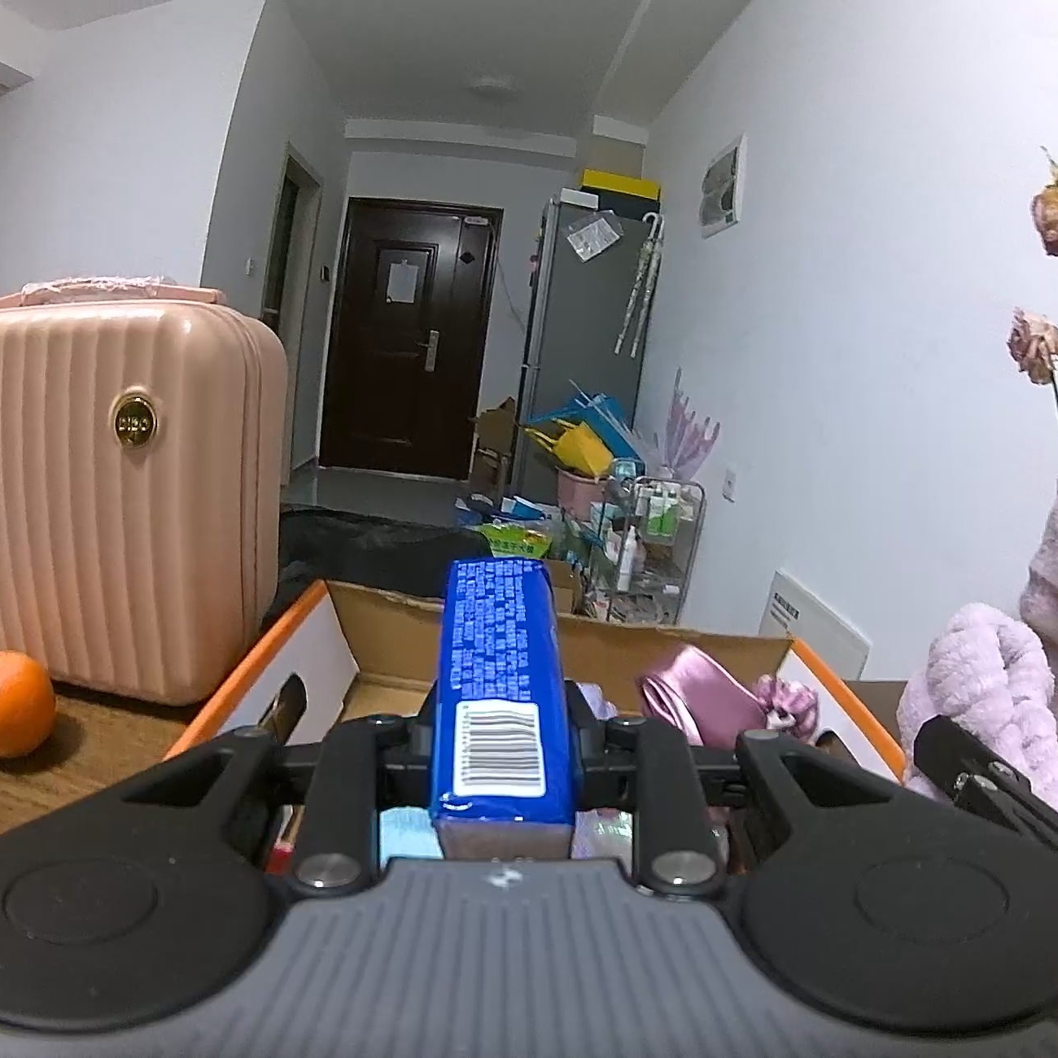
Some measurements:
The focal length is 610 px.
The blue wrapped pack stays put while the open cardboard box at (338, 642) is moved to it. Is that move closer to the camera or farther from the camera?
Closer
On screen, must the blue wrapped pack move down or up to reach the pink ribbed case at (80, 496)?
Up
Does the open cardboard box at (338, 642) appear to the left or to the right of the pink ribbed case at (80, 496) in the frame?
Right
Which direction, right or left, would a robot push the open cardboard box at (338, 642) to get it to the blue wrapped pack?
Right
In terms of distance from the camera, is the pink ribbed case at (80, 496) closer or farther than the blue wrapped pack?
Farther
Is the measured width of the blue wrapped pack above 12 millimetres?
Yes
